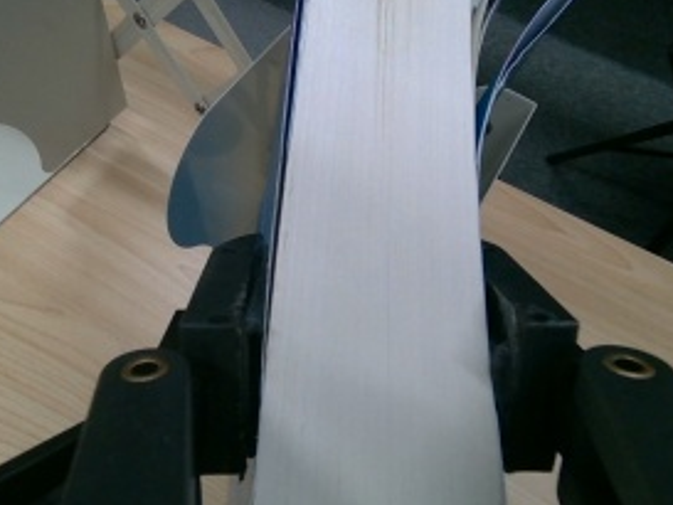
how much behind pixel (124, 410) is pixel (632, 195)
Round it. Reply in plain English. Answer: Just about 128 cm.
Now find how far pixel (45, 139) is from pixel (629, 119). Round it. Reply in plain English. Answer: I'd say 154 cm.
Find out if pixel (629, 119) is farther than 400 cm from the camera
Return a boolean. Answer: false
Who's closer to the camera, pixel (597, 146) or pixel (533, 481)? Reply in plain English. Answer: Pixel (533, 481) is closer to the camera.
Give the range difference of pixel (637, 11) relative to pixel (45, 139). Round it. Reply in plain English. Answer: By about 142 cm.
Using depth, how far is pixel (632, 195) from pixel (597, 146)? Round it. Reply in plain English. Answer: ~27 cm
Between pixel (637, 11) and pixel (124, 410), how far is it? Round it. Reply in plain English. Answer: Roughly 208 cm.
